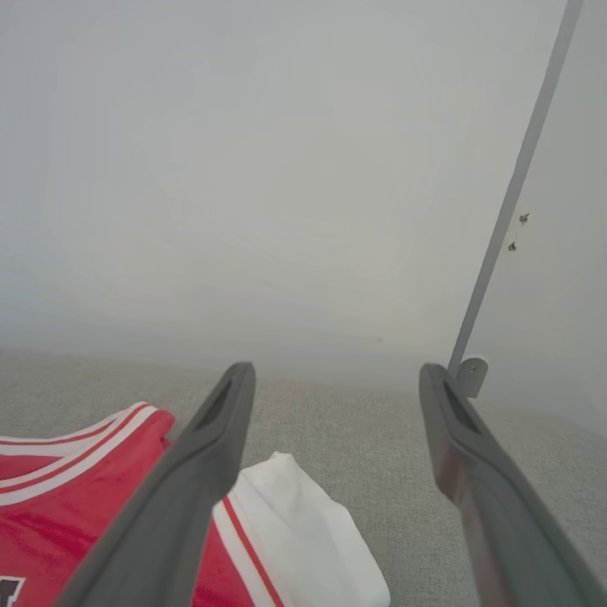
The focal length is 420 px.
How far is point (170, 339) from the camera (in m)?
0.53
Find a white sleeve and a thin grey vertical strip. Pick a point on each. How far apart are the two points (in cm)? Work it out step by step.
White sleeve: at (286, 528), depth ≈ 25.2 cm
Thin grey vertical strip: at (491, 249), depth ≈ 46.1 cm
Difference across the image ≈ 28.3 cm
Depth difference = 46.1 - 25.2 = 20.9 cm
Distance = sqrt(difference across the image^2 + depth difference^2) = sqrt(28.3^2 + 20.9^2) = 35.2 cm
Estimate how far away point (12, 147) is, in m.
0.40
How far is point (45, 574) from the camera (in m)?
0.21
